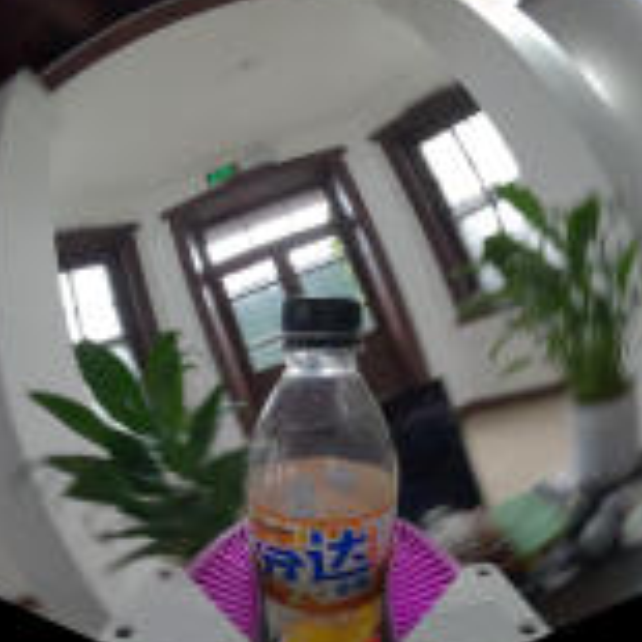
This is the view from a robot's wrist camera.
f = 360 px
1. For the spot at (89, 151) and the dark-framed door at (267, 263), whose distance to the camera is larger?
The dark-framed door at (267, 263)
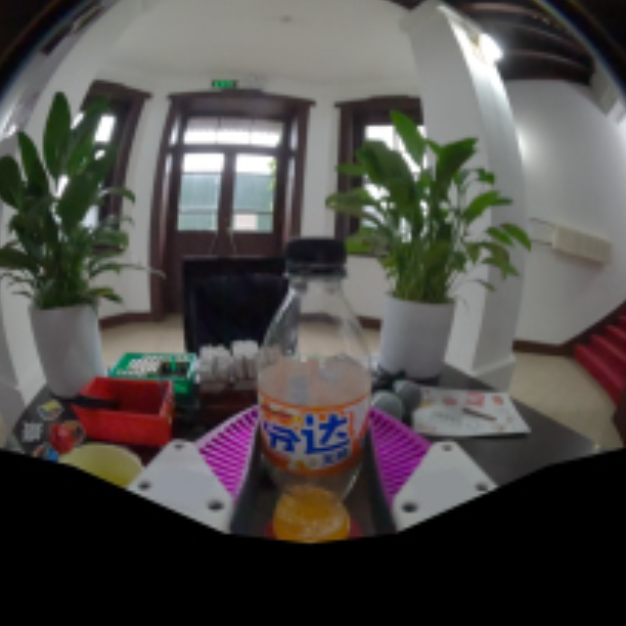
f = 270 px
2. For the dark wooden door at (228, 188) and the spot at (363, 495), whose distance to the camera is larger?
The dark wooden door at (228, 188)
